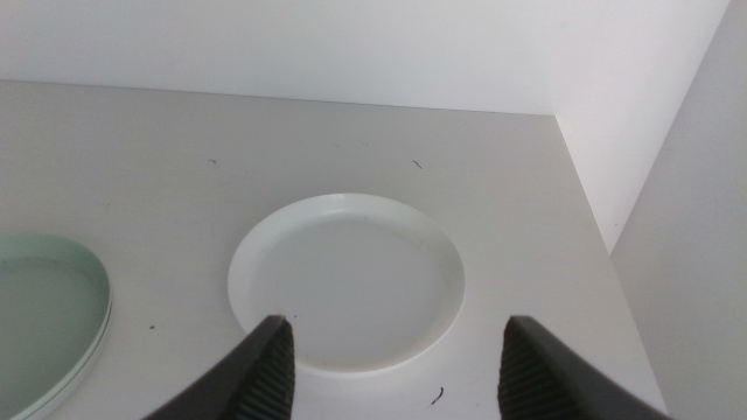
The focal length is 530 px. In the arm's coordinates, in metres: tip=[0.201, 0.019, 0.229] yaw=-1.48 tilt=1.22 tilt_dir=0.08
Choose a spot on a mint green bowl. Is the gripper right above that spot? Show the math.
Mint green bowl: at (55, 291)
Going straight down, the gripper lands: below the image
Gap right in the image ~ -0.247 m
Gap up in the image ~ 0.200 m
Image right, in the arm's axes = (cos(yaw), sin(yaw)) = (cos(-1.48), sin(-1.48)) = (0.091, -0.996)
Image up, in the arm's axes = (-sin(yaw), cos(yaw)) = (0.996, 0.091)
Move = gap right * image right + gap up * image up = -0.247 * (0.091, -0.996) + 0.200 * (0.996, 0.091) = (0.177, 0.264) m
Goal = tip + move = (0.201, 0.019) + (0.177, 0.264) = (0.378, 0.283) m
Distance to move = sqrt(0.177**2 + 0.264**2) = 0.318 m
Lined up (within 0.02 m)? 0.318 >= 0.02, so no
